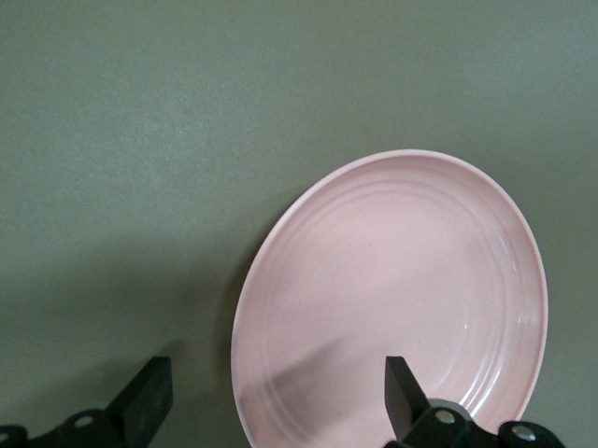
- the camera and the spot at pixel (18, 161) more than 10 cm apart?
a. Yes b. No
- a
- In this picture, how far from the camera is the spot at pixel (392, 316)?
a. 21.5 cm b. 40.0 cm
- a
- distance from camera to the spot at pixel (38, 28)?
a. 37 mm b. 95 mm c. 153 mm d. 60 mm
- c
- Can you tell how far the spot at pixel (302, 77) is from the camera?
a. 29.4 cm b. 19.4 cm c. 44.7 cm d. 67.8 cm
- b
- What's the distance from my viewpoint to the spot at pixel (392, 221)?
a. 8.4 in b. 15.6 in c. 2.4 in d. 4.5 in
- a
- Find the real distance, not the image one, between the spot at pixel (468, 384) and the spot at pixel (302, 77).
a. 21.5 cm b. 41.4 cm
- a
